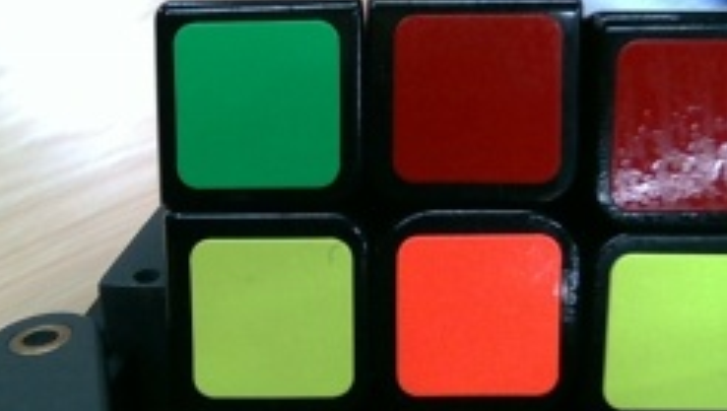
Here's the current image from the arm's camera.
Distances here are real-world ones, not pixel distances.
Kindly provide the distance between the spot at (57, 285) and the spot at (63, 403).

0.118 meters

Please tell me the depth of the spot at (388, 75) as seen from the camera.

0.066 meters

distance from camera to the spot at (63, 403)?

0.064 meters

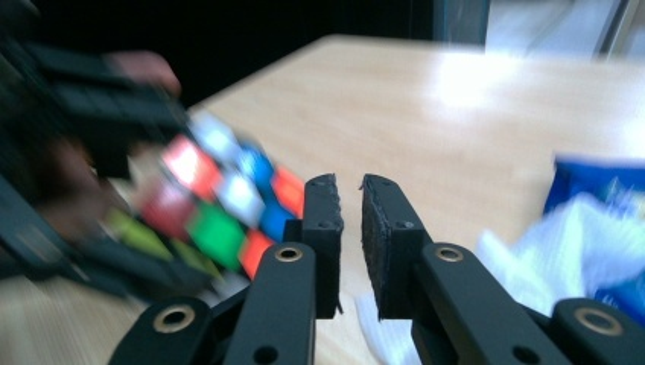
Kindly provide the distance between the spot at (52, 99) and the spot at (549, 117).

0.376 meters

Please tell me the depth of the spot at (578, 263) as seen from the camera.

0.166 meters

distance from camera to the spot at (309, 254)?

0.067 meters

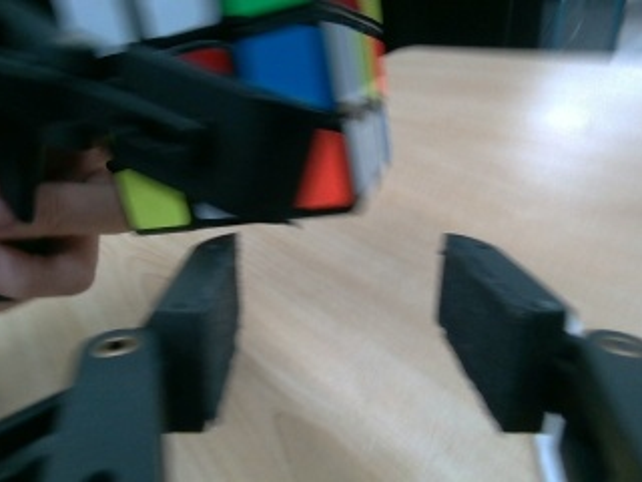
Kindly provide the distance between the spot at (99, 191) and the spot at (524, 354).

0.130 meters

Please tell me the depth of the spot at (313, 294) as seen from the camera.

0.240 meters

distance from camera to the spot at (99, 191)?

0.140 meters

